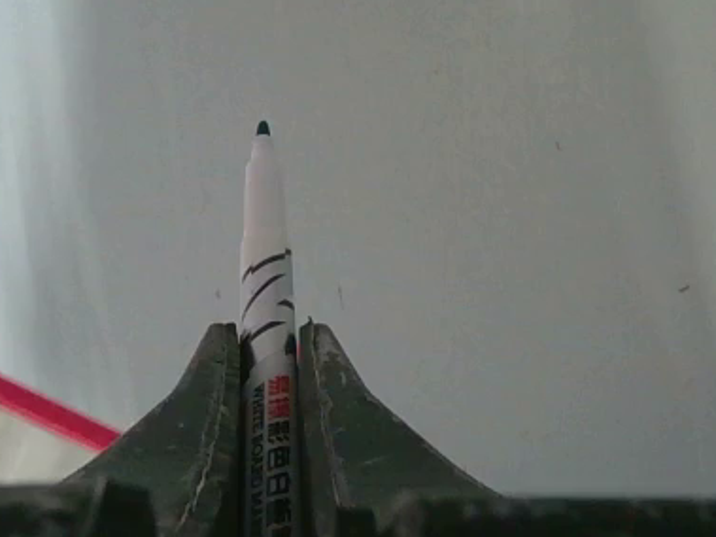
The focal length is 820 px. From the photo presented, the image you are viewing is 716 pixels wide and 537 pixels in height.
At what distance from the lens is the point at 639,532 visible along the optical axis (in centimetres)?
3.5

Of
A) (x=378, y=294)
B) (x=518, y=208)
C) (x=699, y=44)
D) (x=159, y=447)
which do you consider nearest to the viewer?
(x=159, y=447)

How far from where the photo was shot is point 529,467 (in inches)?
11.20

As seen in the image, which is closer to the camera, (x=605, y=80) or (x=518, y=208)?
(x=605, y=80)

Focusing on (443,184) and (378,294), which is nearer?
(443,184)

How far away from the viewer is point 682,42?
0.22 m

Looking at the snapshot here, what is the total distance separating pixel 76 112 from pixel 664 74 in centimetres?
42.2

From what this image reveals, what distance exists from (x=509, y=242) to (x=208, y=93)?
0.642ft

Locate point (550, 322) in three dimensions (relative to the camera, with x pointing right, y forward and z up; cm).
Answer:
(6.0, 26.7, -1.7)

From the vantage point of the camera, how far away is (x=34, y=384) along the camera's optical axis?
71.1 cm

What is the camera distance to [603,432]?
0.852 feet

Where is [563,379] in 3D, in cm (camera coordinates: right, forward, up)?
(6.5, 26.8, -3.5)

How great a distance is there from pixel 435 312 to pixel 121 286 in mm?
286

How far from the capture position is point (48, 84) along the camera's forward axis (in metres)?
0.57

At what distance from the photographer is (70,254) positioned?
0.59 metres

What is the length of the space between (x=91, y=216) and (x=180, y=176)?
136 mm

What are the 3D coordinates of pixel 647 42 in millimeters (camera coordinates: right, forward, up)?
(78, 226, 62)

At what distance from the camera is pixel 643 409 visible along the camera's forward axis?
0.813 feet

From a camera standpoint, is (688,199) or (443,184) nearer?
(688,199)

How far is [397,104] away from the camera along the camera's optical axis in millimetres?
302

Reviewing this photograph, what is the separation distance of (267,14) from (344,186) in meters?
0.09

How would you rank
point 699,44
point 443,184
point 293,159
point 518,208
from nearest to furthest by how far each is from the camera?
point 699,44
point 518,208
point 443,184
point 293,159

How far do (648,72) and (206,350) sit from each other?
0.16 m
